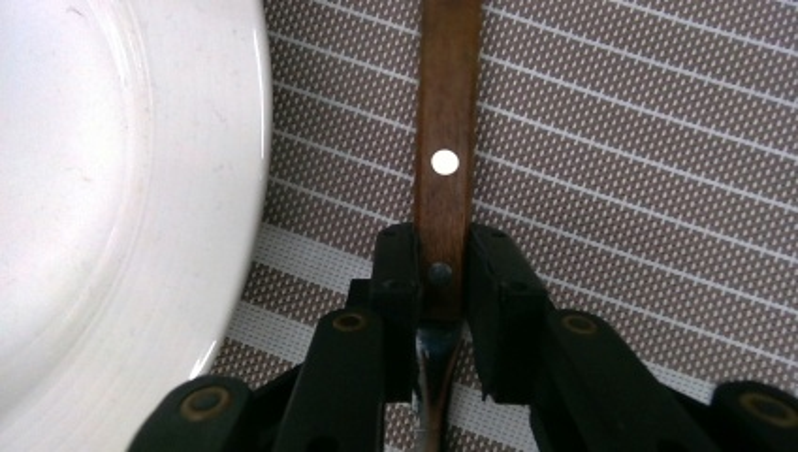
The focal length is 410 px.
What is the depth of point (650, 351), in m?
0.113
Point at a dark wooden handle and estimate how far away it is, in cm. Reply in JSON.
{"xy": [452, 221], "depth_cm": 8.9}
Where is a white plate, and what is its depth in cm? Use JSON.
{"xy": [134, 313], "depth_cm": 9.2}
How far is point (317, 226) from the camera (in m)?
0.119
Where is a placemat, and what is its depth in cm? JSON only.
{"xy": [638, 153], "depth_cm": 11.4}
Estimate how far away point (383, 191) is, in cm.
11.7
